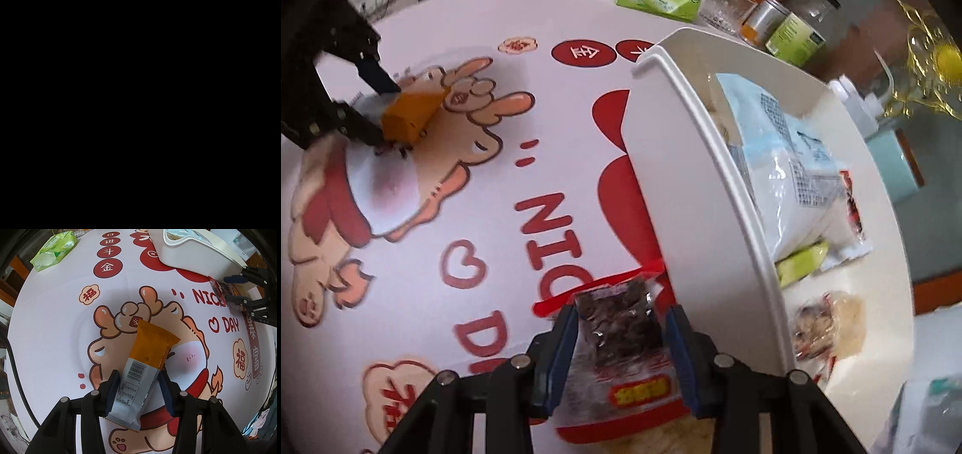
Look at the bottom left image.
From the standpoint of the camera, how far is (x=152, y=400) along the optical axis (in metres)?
0.124

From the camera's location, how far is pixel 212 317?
15.1 centimetres

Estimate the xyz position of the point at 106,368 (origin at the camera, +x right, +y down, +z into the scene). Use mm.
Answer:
(-39, 27, 127)

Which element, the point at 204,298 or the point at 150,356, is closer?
the point at 150,356

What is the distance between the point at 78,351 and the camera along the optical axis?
12.7cm

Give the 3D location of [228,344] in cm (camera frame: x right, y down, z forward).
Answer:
(17.2, -0.3, 14.7)

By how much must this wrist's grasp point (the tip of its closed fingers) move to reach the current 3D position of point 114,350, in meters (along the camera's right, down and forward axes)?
(-0.028, -0.030, 0.000)

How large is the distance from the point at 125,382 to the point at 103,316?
90 millimetres

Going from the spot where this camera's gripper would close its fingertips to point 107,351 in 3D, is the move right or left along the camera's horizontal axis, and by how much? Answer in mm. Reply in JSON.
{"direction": "left", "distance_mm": 38}

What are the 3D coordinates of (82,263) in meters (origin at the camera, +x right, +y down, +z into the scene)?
(-0.117, -0.174, 0.150)

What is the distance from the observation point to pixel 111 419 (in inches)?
3.82

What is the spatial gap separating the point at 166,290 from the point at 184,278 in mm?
60

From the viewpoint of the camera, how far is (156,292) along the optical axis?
0.486 ft

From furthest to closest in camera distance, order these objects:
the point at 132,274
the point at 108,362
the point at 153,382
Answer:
the point at 132,274
the point at 108,362
the point at 153,382

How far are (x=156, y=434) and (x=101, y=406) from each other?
116 millimetres

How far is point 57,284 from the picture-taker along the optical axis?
0.140 metres

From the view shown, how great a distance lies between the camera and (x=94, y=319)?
135 mm

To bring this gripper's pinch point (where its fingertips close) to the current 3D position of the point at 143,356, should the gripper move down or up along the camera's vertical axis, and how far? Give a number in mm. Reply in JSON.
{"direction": "up", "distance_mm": 24}

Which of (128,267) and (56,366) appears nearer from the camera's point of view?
(56,366)

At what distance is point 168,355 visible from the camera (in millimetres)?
135

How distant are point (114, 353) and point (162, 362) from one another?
5.9 cm

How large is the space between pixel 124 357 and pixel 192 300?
14.5 cm

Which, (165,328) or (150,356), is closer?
(150,356)

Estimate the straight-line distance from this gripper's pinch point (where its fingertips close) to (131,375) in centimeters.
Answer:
2.5

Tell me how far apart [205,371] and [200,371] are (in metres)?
0.011

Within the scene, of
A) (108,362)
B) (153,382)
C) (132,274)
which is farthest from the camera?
(132,274)

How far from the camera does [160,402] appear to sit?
0.408 ft
